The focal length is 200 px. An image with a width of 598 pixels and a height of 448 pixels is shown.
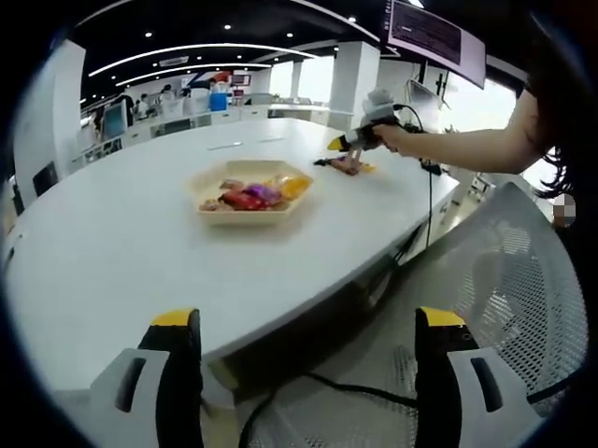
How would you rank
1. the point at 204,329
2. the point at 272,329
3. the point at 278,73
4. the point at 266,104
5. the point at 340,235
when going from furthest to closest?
the point at 278,73
the point at 266,104
the point at 340,235
the point at 272,329
the point at 204,329

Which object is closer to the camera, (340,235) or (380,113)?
(340,235)

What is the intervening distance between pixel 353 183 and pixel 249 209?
0.25 m

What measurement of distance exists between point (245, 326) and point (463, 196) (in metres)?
3.18

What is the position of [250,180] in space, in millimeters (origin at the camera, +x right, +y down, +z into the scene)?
(-107, -88, 362)

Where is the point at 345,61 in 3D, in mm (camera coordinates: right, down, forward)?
(892, -3843, 3324)

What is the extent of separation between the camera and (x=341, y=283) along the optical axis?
210mm

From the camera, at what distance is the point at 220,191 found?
0.32m

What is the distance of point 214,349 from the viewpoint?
127 millimetres

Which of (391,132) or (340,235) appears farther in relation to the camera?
(391,132)

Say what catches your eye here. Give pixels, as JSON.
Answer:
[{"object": "mesh chair", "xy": [523, 280]}]

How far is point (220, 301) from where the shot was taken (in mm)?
166

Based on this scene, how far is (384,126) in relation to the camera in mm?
353

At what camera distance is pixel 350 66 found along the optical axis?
3.32 meters

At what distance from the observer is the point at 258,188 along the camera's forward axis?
303 mm

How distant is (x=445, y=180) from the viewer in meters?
0.58

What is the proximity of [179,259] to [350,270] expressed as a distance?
20.3 centimetres

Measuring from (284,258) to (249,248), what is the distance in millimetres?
45
